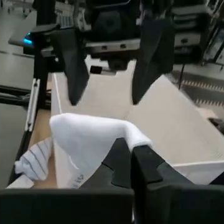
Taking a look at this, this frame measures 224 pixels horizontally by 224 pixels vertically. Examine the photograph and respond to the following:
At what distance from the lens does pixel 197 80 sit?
3695 mm

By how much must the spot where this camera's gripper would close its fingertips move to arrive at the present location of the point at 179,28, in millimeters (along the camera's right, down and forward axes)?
(61, -102, 93)

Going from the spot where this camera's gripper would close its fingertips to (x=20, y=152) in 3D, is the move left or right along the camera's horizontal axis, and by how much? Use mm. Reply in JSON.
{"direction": "left", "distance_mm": 233}

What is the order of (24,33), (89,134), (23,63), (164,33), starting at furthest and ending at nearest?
(23,63) → (24,33) → (164,33) → (89,134)

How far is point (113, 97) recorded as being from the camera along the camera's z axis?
63.2 cm

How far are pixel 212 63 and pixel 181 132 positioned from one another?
4799mm

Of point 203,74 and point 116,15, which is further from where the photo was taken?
point 203,74

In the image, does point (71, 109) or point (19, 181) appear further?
point (71, 109)

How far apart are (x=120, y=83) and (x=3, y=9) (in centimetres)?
475.0

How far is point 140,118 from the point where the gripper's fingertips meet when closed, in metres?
0.524

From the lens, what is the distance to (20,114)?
180.6 centimetres

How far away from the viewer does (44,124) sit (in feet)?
1.947

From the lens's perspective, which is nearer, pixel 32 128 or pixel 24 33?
pixel 32 128

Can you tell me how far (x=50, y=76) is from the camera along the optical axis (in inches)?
25.73

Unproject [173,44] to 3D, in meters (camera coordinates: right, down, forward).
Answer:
(0.059, -0.065, 0.196)

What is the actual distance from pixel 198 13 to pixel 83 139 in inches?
6.36

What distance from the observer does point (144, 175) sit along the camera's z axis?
68 millimetres

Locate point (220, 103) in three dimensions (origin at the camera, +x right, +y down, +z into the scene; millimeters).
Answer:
(1666, -139, 3172)

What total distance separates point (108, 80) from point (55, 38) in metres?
0.387

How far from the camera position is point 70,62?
0.202m

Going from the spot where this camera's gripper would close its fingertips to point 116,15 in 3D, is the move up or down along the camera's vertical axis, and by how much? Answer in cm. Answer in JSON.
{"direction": "up", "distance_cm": 11.9}

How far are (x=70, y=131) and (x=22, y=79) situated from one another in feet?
7.920

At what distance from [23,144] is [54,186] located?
0.151 meters

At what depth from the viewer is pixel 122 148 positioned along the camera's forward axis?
0.292 ft

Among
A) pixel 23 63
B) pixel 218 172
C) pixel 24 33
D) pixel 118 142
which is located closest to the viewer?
pixel 118 142

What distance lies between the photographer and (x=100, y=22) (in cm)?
21.2

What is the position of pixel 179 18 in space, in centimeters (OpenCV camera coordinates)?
(6.5, -9.0, 19.6)
